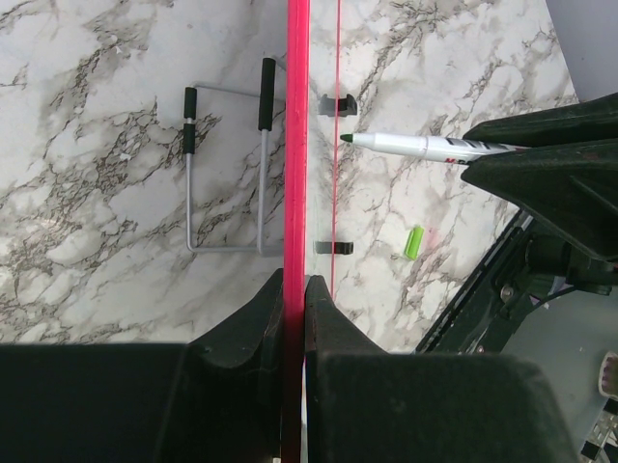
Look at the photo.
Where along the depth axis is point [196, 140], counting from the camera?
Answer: Roughly 344 mm.
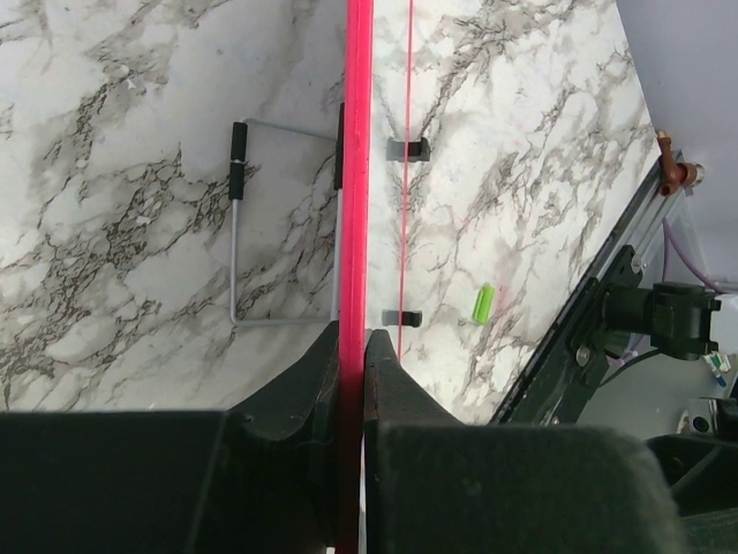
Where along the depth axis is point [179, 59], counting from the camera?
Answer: Roughly 302 mm.
